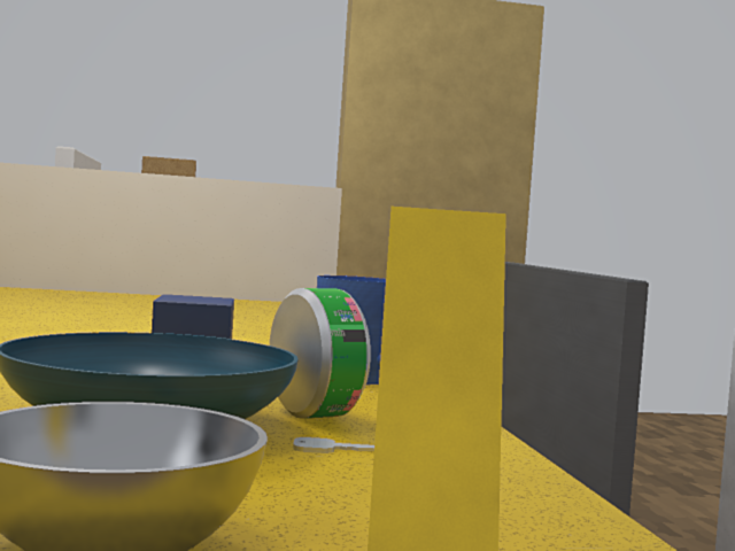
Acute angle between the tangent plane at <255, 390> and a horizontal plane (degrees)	66
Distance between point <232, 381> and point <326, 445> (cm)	7.0
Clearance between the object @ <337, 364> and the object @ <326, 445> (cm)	4.1
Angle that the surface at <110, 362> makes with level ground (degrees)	51
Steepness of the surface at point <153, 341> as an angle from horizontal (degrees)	78
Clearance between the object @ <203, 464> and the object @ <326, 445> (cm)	12.5
